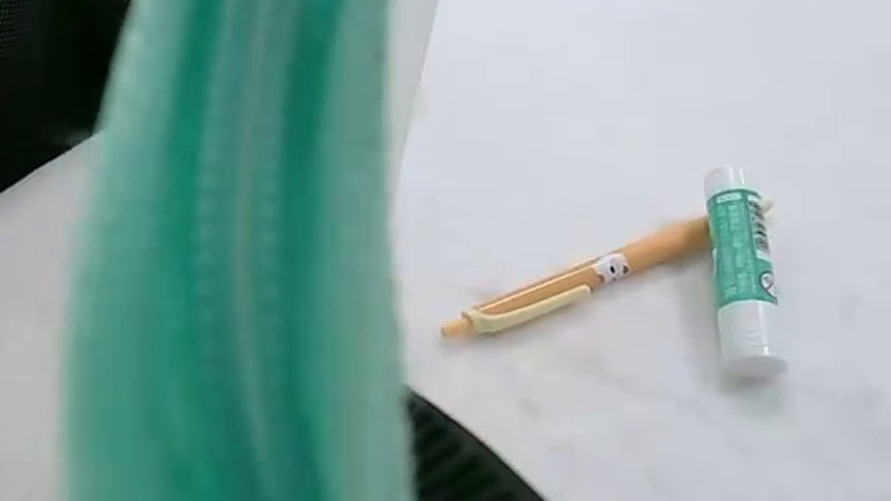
For my lab report, what is the width of the glue stick at pixel x=745, y=279?
Answer:
roughly 0.8 in
Guess how far the mint green pouch at pixel x=241, y=480 is from the lens.
Answer:
roughly 4.6 in
What's the depth of the glue stick at pixel x=745, y=279 in this frame?
Answer:
roughly 10.6 in
